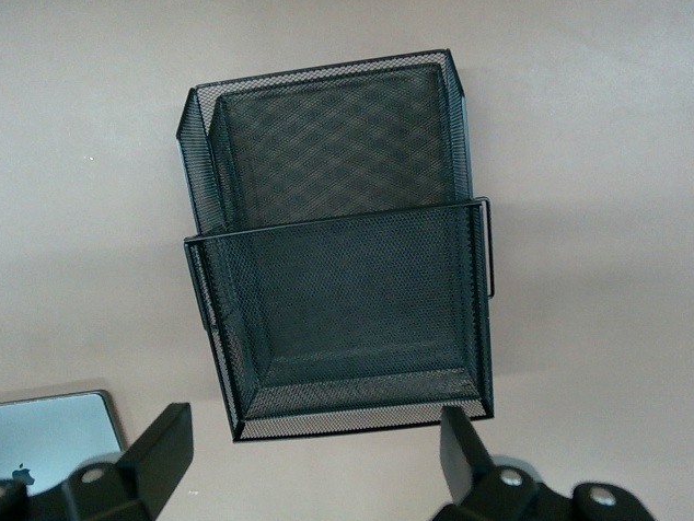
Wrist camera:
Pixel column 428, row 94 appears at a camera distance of 46.0cm.
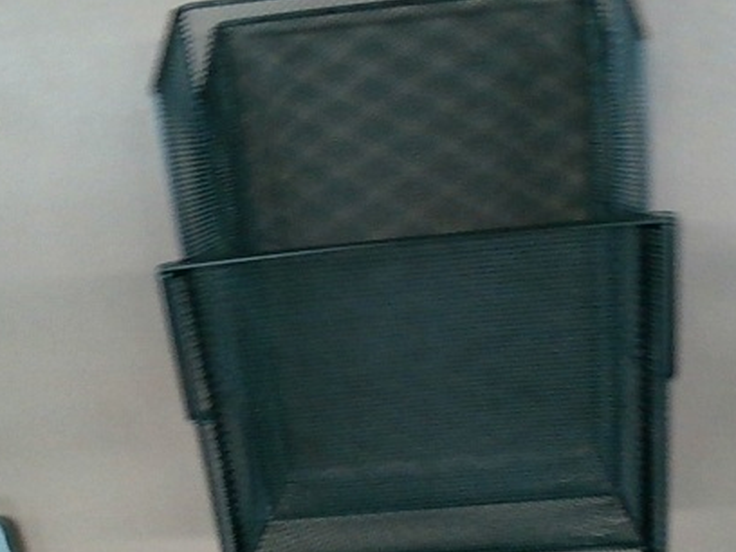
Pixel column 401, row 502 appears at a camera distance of 50.0cm.
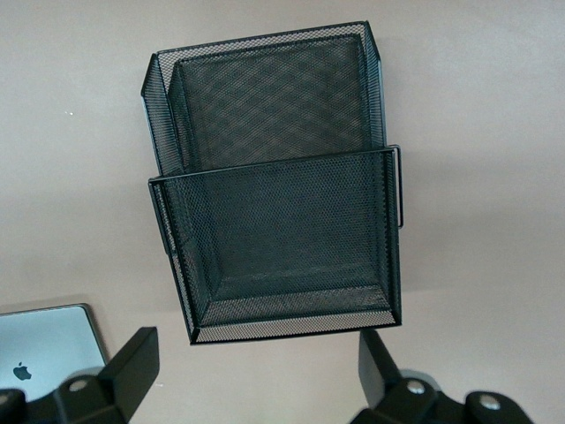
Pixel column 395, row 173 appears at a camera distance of 34.2cm.
